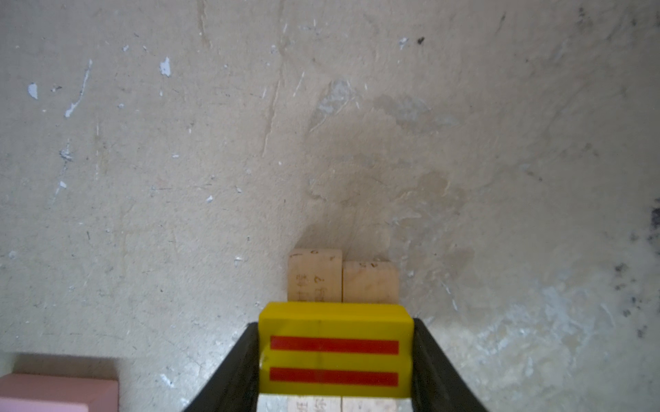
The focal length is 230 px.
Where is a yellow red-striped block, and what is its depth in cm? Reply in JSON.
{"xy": [338, 349], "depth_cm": 8.3}
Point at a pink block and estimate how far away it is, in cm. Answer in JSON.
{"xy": [72, 389], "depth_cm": 11.4}
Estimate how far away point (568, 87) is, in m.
0.112
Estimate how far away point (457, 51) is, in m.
0.113
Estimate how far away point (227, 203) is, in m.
0.118
